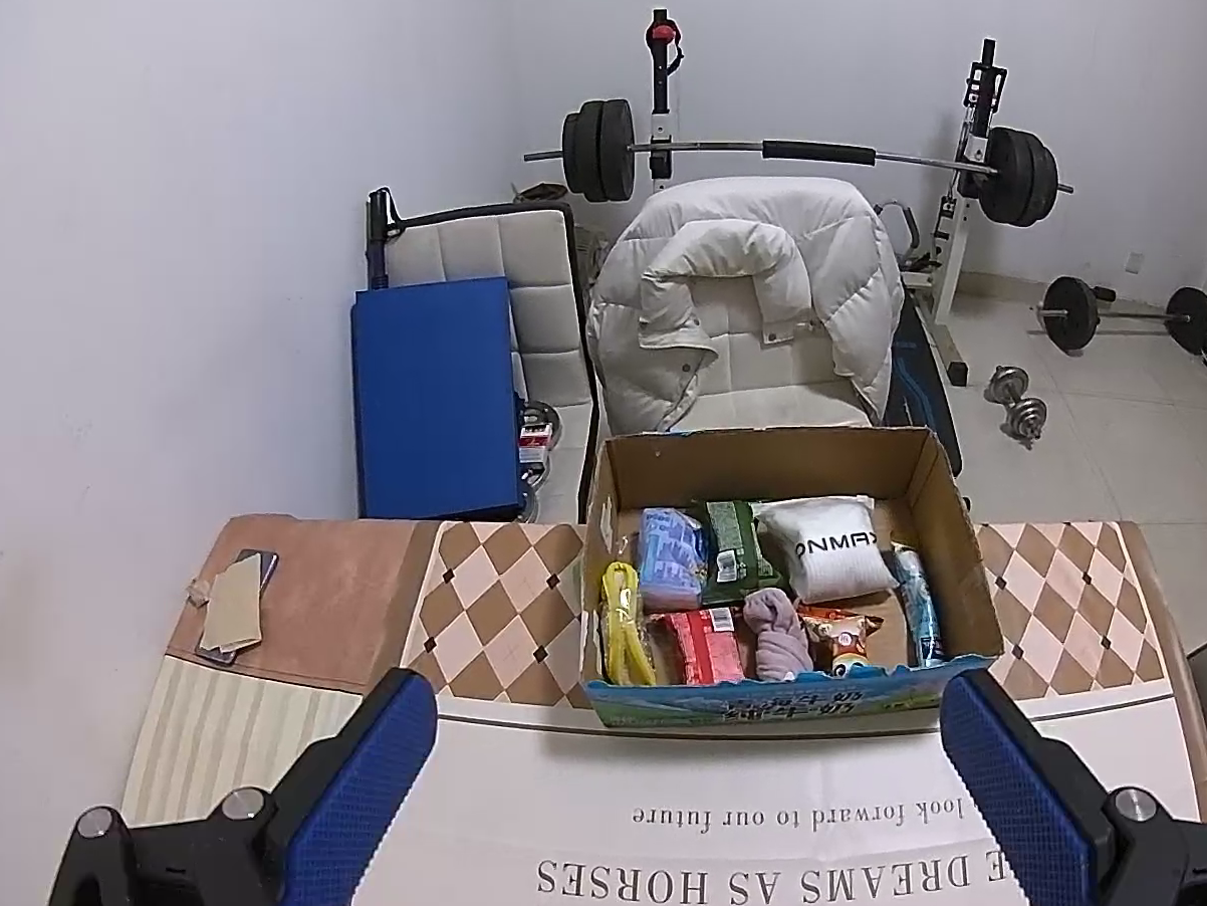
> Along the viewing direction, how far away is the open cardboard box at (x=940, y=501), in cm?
around 54.3 cm
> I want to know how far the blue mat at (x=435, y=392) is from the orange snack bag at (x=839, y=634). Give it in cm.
around 78.7 cm
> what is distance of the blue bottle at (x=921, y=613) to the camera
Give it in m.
around 0.523 m
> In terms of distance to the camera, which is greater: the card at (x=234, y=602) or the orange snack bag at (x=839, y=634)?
the card
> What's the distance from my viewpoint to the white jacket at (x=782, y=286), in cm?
around 102.6 cm
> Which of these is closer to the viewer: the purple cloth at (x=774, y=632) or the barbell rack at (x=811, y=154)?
the purple cloth
